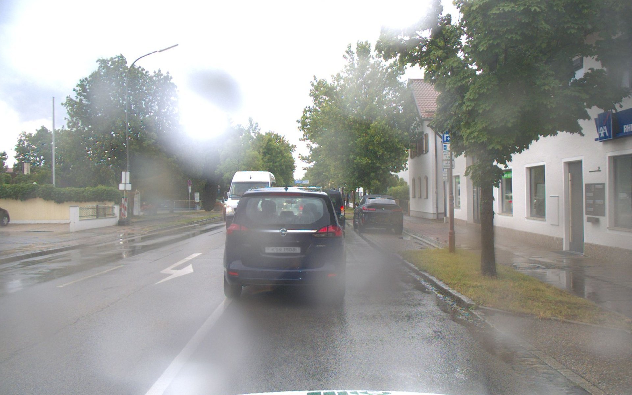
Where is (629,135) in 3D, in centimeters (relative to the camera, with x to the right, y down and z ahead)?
(668, -121, 1152)

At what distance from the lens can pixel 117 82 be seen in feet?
119

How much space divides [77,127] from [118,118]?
301 centimetres

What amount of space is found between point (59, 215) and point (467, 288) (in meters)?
28.0

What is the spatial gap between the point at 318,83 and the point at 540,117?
31.2 meters

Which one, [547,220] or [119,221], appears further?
[119,221]

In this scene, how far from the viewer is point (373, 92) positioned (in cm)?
3393

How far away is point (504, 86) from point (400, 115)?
1062 inches

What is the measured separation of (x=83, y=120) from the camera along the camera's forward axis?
3579 cm

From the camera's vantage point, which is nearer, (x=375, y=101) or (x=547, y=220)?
(x=547, y=220)

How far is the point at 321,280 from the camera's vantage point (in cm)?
713

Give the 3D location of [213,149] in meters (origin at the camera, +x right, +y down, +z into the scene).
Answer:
(-15.44, -6.15, 76.22)

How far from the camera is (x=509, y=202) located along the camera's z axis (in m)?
20.5

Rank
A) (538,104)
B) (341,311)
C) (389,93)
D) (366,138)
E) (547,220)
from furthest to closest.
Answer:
(389,93) > (366,138) > (547,220) > (538,104) > (341,311)

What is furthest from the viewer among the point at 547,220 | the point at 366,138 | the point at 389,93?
the point at 389,93

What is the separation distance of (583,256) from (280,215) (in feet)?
31.4

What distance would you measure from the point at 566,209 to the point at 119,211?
24.1m

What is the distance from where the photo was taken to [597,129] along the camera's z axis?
13001 mm

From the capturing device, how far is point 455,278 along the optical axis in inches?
369

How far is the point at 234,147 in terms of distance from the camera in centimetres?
5586

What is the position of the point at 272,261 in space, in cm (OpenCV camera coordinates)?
(-65, 86, 717)

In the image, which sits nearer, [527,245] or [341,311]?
[341,311]

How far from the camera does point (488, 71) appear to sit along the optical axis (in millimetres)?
10249
